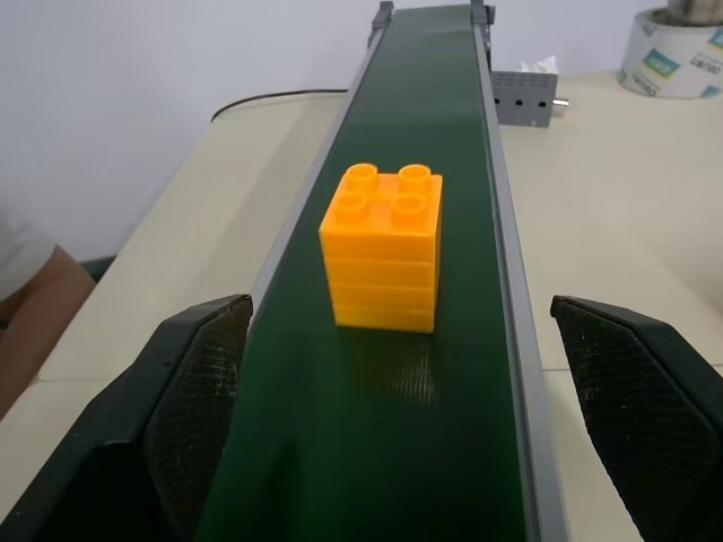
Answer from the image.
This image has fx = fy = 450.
Question: Is the conveyor located at [420, 102] nearer the camera than pixel [295, 133], or is it the reverse?
Answer: The conveyor located at [420, 102]

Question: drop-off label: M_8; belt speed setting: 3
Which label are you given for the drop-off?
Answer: M_8

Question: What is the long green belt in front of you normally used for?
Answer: Moving items along

Question: ok so pixel [665, 278] and pixel [380, 368], which one is further away from the camera in this shot
Answer: Pixel [665, 278]

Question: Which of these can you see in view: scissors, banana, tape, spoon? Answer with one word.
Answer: Tape

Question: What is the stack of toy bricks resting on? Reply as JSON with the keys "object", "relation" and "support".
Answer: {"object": "stack of toy bricks", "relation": "on", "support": "green conveyor belt"}

